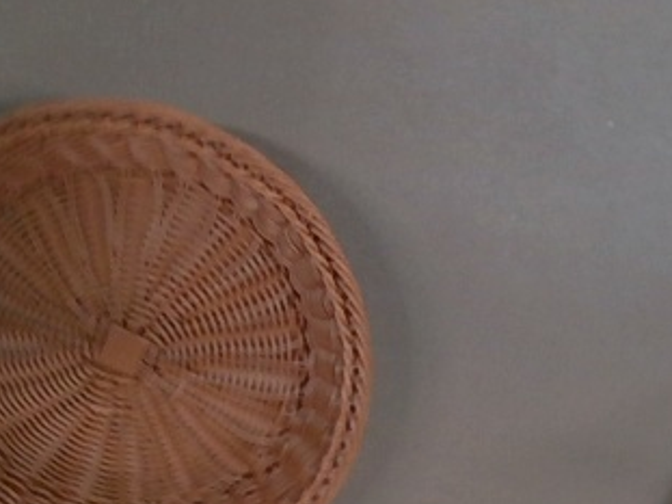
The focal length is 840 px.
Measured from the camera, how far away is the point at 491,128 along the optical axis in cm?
50.0

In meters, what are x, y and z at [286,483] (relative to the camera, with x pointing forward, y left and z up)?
(0.494, 0.030, -0.140)

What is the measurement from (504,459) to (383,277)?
0.142 metres

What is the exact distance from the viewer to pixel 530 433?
528 millimetres

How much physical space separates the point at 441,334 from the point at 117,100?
233 millimetres

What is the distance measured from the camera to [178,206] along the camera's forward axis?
48.9 centimetres

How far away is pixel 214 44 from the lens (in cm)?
49.0

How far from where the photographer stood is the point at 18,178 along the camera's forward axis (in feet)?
1.560

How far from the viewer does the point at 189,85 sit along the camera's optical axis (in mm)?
492

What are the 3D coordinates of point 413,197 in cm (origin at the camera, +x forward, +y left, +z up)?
(50.5, -4.6, 3.1)

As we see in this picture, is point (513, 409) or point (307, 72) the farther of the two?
point (513, 409)

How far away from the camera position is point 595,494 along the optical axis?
53.5cm

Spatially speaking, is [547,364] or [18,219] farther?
[547,364]

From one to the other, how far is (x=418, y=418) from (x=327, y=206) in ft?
0.475

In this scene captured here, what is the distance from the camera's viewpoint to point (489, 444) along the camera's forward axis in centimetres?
52.8

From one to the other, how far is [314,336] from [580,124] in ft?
0.649

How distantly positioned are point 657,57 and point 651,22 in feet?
0.064

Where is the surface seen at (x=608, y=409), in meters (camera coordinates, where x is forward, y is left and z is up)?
(0.527, -0.171, -0.100)

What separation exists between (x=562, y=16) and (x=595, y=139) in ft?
0.236

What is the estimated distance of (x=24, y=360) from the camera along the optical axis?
50.1 centimetres
